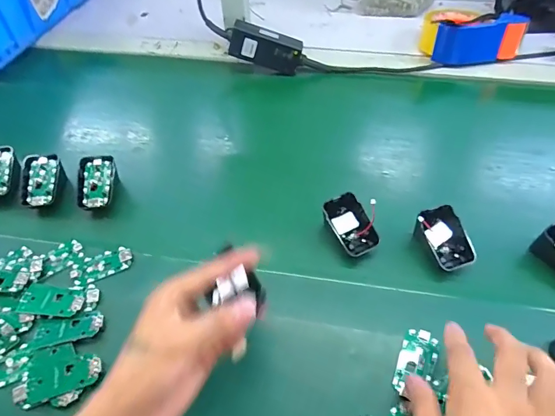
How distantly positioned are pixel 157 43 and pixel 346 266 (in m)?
0.56

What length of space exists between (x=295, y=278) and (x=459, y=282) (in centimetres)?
18.5

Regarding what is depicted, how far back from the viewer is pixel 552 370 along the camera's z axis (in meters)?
0.29

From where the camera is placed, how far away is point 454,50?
2.141ft

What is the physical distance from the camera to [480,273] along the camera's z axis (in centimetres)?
43.9

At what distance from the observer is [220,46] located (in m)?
0.71

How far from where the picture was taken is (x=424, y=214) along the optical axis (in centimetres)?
41.6

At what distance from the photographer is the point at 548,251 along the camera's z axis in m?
0.42

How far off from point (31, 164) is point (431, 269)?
50.3 cm

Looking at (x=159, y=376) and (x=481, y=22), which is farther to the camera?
(x=481, y=22)

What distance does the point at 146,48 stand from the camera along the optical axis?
71.1cm

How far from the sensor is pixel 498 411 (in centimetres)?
25.3

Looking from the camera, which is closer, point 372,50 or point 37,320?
point 37,320

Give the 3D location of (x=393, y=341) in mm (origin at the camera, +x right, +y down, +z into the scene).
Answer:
(111, 128, 372)

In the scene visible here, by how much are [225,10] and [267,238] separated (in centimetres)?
41.5

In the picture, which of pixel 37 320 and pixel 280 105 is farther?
pixel 280 105

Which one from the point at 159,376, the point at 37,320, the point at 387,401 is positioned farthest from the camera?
the point at 37,320

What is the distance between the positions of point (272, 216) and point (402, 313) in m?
0.43

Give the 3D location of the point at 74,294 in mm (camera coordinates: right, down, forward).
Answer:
(-211, 90, 405)

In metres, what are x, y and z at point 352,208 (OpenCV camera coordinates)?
(0.086, 0.000, 0.442)

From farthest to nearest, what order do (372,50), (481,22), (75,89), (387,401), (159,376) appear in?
(75,89) > (372,50) > (481,22) > (387,401) > (159,376)

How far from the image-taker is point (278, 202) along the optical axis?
2.539ft

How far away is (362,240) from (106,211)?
12.52 inches
